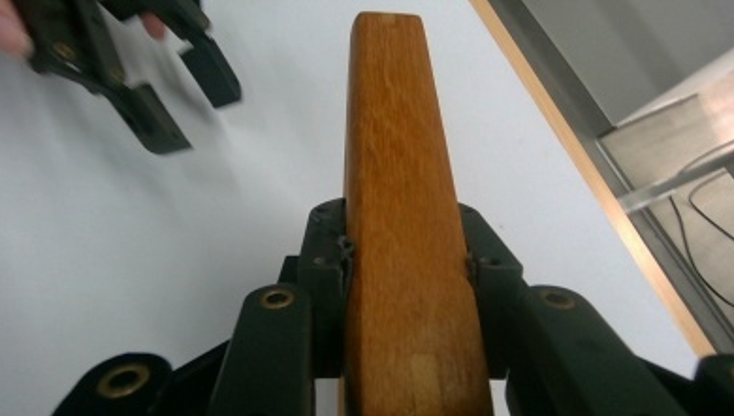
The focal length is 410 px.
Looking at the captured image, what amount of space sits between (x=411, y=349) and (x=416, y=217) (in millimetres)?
29

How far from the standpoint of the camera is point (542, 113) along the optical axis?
0.449 m

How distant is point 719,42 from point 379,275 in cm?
174.1

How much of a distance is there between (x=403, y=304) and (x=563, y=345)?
0.089 feet

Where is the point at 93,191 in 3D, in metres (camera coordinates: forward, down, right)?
(0.223, -0.009, -0.153)

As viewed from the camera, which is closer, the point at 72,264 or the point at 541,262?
the point at 72,264

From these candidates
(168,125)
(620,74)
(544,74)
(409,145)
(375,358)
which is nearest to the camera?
(375,358)

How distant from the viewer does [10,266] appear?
0.639 ft

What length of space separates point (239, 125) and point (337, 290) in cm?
22.6

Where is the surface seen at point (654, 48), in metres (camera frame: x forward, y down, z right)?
(1.433, -0.554, 0.993)

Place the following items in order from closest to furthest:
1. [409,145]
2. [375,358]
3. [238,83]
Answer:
[375,358]
[409,145]
[238,83]

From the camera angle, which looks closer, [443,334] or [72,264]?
[443,334]

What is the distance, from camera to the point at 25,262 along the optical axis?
0.198 metres

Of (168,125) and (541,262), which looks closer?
(168,125)

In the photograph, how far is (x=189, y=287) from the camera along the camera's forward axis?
224 millimetres

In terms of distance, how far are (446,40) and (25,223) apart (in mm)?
368

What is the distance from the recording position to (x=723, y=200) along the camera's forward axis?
1.877 meters

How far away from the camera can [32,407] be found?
0.586 feet

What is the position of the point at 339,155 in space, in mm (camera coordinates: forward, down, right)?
(300, -38, -20)

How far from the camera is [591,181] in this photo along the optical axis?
0.435 metres

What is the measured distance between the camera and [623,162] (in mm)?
1677

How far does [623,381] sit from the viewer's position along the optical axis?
53 millimetres

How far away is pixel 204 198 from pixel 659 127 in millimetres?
2239
